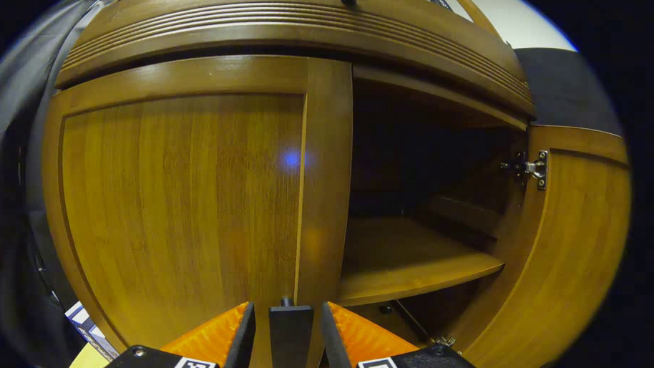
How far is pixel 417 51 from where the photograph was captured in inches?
5.34

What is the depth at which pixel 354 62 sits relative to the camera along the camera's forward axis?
0.459 feet

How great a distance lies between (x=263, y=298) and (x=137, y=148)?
152mm

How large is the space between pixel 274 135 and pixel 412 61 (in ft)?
0.389

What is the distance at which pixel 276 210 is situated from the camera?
139 mm

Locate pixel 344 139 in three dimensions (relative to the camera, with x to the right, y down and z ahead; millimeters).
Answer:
(11, -31, 139)

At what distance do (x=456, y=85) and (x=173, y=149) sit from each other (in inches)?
8.81

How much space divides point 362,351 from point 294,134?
0.444 ft

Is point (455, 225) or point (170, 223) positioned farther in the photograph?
point (455, 225)

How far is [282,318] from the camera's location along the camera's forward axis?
128 millimetres

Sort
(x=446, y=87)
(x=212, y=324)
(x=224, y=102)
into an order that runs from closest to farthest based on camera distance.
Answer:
(x=212, y=324) → (x=224, y=102) → (x=446, y=87)

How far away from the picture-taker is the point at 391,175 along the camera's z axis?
449 mm

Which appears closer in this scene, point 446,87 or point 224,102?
point 224,102

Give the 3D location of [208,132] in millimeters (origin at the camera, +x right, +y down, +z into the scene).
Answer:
(-69, -37, 120)

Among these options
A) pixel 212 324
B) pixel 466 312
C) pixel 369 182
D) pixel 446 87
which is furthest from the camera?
pixel 369 182

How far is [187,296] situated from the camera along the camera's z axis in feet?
0.429

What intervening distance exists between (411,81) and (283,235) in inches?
6.26

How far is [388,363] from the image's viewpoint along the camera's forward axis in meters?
0.059

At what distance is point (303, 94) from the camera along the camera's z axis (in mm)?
128

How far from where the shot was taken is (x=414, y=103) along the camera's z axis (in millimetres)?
202

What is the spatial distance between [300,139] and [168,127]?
0.275 ft

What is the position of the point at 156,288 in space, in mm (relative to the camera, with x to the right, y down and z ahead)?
(-130, 91, 123)
